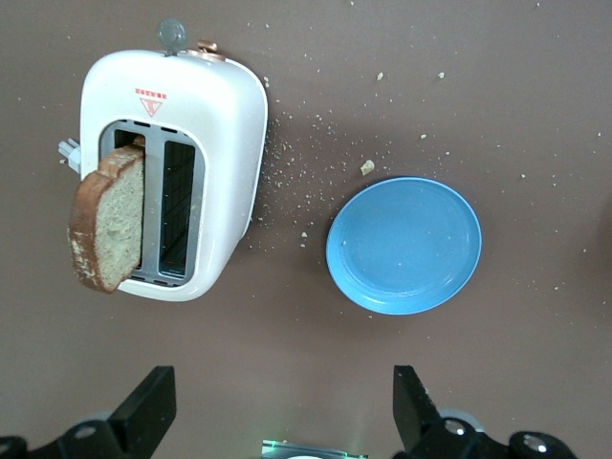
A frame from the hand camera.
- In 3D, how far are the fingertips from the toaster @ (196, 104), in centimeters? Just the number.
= 21.4
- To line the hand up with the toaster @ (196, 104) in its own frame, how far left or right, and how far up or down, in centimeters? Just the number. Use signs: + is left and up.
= [7.6, 15.0]
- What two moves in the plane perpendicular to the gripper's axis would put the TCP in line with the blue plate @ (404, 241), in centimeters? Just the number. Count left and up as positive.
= [-13.7, 2.3]
